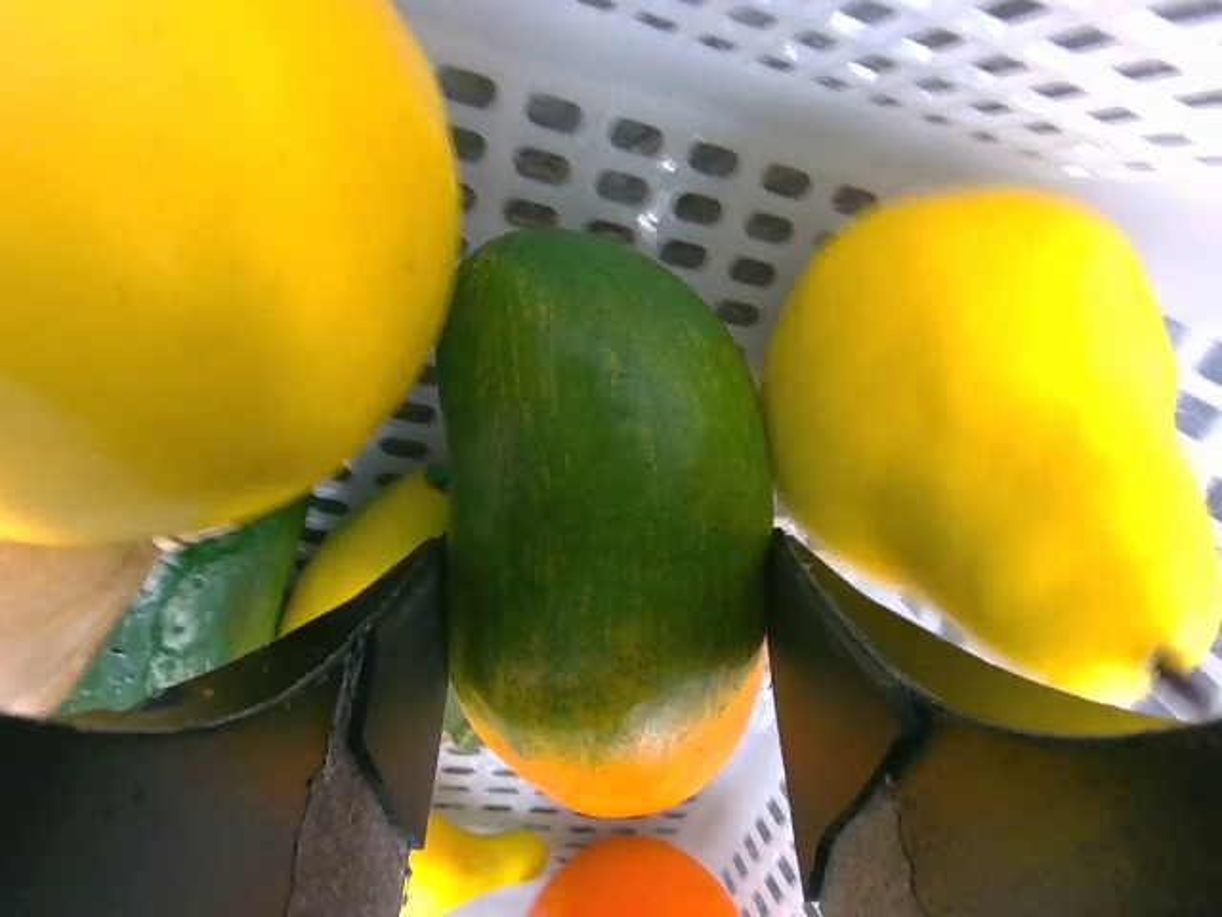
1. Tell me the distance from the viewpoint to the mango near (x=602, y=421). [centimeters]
It's roughly 11.6cm from the lens.
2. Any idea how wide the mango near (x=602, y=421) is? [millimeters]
Probably around 56mm.
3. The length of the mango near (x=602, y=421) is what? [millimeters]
Roughly 101mm.
